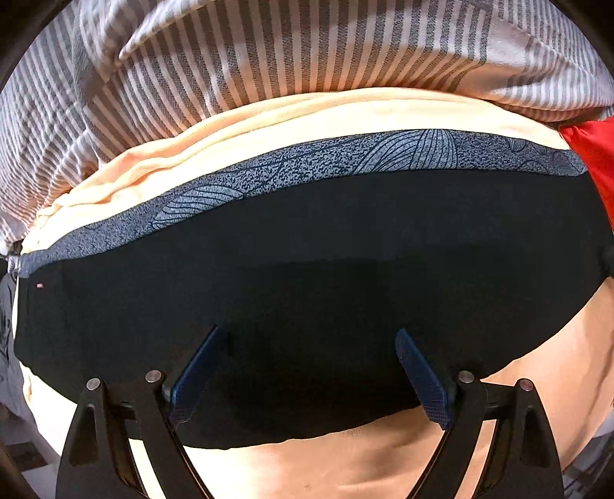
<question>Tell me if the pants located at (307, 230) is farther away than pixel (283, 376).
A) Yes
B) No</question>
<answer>A) Yes</answer>
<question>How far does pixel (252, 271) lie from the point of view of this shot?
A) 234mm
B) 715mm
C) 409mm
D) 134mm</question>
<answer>D) 134mm</answer>
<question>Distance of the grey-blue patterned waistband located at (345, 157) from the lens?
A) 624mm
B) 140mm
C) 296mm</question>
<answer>B) 140mm</answer>
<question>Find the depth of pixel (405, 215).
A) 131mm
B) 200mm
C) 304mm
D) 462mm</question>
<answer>A) 131mm</answer>
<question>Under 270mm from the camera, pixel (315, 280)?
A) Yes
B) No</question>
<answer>A) Yes</answer>
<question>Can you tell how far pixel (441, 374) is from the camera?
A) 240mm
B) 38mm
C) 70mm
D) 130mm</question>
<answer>C) 70mm</answer>
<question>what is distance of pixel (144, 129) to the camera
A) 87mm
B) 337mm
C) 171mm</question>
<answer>C) 171mm</answer>
